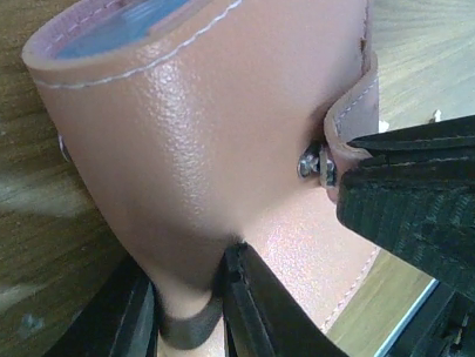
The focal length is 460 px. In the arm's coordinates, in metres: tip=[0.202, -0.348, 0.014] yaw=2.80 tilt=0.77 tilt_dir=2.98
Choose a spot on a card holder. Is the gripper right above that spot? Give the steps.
Card holder: pixel (210, 119)
Where the gripper would land: (188, 275)
Offset right in the picture: about -0.005 m (as if seen from straight overhead; perspective puts the point's pixel right of the landing spot)
Offset up in the picture: about 0.038 m
Picture right, in the arm's axes = (cos(yaw), sin(yaw)) = (cos(2.80), sin(2.80)) = (-0.942, 0.335)
Picture up, in the arm's axes = (-sin(yaw), cos(yaw)) = (-0.335, -0.942)
Move = offset right * picture right + offset up * picture up = -0.005 * (-0.942, 0.335) + 0.038 * (-0.335, -0.942) = (-0.008, -0.037) m
Target = tip + move = (0.202, -0.348) + (-0.008, -0.037) = (0.194, -0.385) m
Length of the move = sqrt((-0.008)^2 + (-0.037)^2) = 0.038 m
Lined up (within 0.02 m)? 0.038 >= 0.02, so no
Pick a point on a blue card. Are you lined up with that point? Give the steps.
Blue card: pixel (146, 18)
Where the gripper would land: (188, 275)
Offset right in the picture: about -0.012 m
Offset up in the picture: about 0.054 m
Picture right, in the arm's axes = (cos(yaw), sin(yaw)) = (cos(2.80), sin(2.80)) = (-0.942, 0.335)
Picture up, in the arm's axes = (-sin(yaw), cos(yaw)) = (-0.335, -0.942)
Move = offset right * picture right + offset up * picture up = -0.012 * (-0.942, 0.335) + 0.054 * (-0.335, -0.942) = (-0.007, -0.055) m
Target = tip + move = (0.202, -0.348) + (-0.007, -0.055) = (0.195, -0.403) m
Length of the move = sqrt((-0.007)^2 + (-0.055)^2) = 0.055 m
Lined up (within 0.02 m)? 0.055 >= 0.02, so no
